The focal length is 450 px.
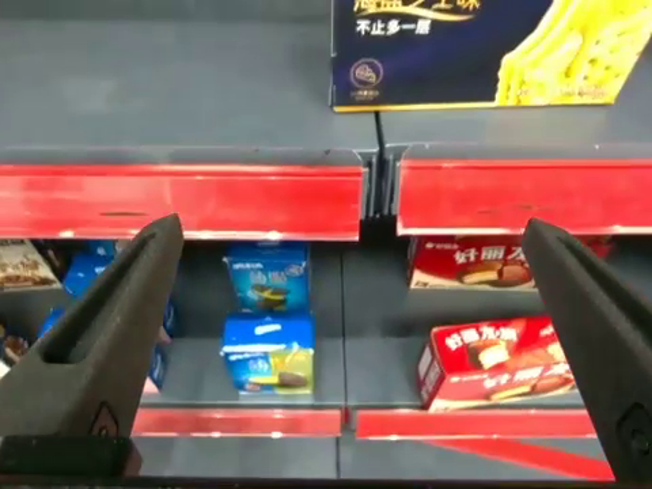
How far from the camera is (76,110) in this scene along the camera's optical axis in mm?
246

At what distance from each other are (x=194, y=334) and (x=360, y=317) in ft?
0.76

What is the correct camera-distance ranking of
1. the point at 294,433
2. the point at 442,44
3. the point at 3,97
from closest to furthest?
1. the point at 442,44
2. the point at 3,97
3. the point at 294,433

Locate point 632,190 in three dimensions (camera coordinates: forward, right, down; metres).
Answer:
(0.226, 0.157, -0.028)

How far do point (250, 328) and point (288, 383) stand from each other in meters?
0.10

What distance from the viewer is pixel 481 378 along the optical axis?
0.48 meters

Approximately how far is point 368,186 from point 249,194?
62 millimetres

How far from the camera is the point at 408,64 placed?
222 millimetres

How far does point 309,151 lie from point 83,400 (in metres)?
0.17

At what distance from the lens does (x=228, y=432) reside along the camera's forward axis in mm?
564

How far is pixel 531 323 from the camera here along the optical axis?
49.8 cm

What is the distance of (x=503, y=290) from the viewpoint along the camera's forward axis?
25.73 inches

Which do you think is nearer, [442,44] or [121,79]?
[442,44]

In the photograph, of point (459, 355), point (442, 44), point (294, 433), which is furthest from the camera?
point (294, 433)

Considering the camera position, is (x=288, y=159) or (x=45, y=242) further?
(x=45, y=242)

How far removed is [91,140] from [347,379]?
0.45 metres

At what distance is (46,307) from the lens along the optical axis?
0.63 meters

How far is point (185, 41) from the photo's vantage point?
289 millimetres

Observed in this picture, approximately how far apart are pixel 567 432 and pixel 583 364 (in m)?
0.58

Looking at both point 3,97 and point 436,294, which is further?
point 436,294

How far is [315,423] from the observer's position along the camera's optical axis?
0.57 m

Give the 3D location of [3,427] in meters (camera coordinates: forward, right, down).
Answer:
(0.064, -0.047, 0.027)

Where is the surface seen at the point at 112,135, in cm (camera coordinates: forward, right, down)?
(23.2, -11.3, -5.8)
